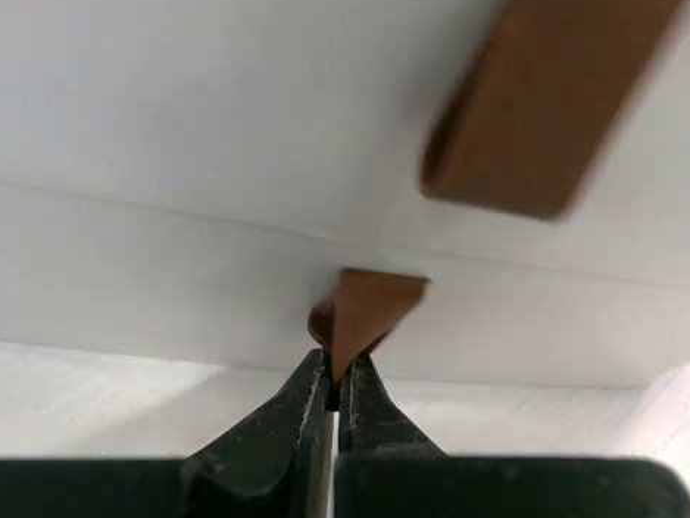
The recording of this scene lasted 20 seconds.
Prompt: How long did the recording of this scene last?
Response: 20 seconds

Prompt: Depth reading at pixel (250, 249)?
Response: 11.6 centimetres

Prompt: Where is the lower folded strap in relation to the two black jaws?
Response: Between their tips

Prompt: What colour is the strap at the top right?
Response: The strap is brown.

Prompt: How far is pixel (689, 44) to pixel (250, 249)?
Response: 8.0 centimetres

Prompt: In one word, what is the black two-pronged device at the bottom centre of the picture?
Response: Gripper

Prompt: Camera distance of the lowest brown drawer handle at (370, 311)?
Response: 12.7 centimetres

